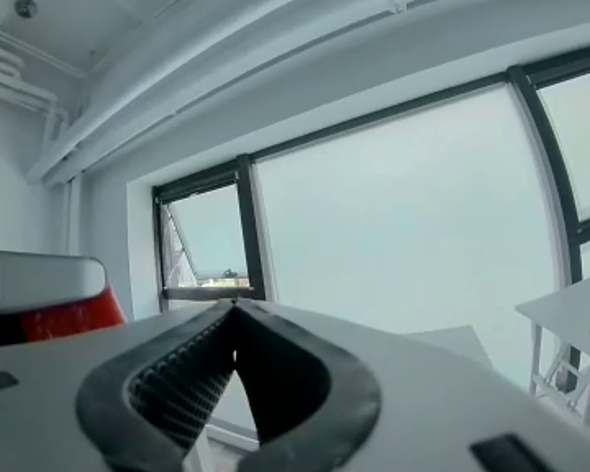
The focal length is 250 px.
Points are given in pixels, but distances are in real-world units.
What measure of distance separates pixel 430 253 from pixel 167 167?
159.8 centimetres

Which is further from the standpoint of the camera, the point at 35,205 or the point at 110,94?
the point at 35,205

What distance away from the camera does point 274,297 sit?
1.52m

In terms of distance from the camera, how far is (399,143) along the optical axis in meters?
1.27

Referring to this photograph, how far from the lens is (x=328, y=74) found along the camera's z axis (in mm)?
1016

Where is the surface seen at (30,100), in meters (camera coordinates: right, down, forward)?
(-2.302, -1.083, 1.171)

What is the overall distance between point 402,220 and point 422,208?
0.12 meters

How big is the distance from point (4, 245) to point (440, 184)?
10.324ft

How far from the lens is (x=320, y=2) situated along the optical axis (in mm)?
687

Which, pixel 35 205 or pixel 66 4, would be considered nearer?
pixel 66 4

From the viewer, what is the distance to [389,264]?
4.419ft

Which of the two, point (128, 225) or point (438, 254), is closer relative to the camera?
point (438, 254)

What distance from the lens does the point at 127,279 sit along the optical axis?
1.55m

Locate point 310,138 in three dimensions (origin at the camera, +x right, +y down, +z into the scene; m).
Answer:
(0.104, -0.544, 1.354)

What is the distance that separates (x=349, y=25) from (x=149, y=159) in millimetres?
1443

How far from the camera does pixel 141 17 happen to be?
1308mm

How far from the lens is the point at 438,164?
1.22 meters

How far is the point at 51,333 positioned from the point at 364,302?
1437mm

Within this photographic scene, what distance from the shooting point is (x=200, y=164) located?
1.49 meters

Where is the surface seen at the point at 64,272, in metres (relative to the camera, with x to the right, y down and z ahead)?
(-0.107, 0.025, 0.089)

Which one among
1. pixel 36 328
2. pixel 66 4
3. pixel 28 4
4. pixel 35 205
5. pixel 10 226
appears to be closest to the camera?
pixel 36 328

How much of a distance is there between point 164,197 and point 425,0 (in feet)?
6.61

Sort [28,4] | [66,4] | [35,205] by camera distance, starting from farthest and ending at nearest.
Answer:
[35,205], [66,4], [28,4]
